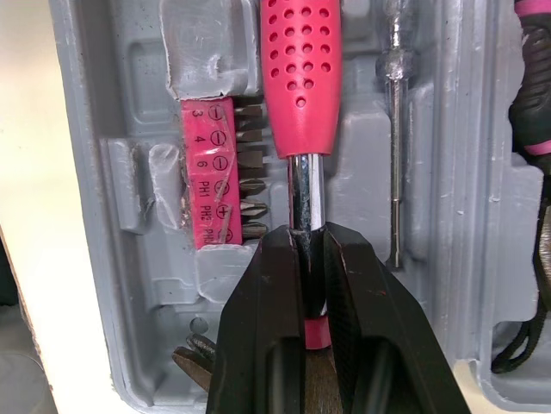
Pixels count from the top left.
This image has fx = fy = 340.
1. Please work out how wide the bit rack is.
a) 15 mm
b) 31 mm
a)
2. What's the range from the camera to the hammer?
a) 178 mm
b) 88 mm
b)
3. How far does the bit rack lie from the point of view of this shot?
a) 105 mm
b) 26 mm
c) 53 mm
a)
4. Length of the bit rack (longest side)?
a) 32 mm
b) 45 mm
b)
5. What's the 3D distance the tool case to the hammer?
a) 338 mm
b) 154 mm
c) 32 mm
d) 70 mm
d)
